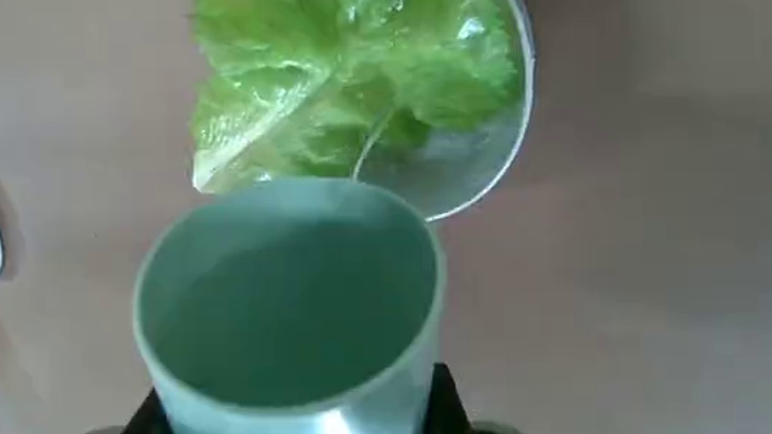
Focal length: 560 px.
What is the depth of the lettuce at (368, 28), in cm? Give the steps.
True span ≈ 11.0 cm
Endpoints: (193, 28), (521, 28)
Apparent span = 521 - 193 = 328 px
Distance from the camera = focal length × true span / apparent span = 560 × 11.0 / 328 = 18.8 cm
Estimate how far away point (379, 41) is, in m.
0.196
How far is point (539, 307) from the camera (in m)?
0.263
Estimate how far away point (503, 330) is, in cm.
28.0
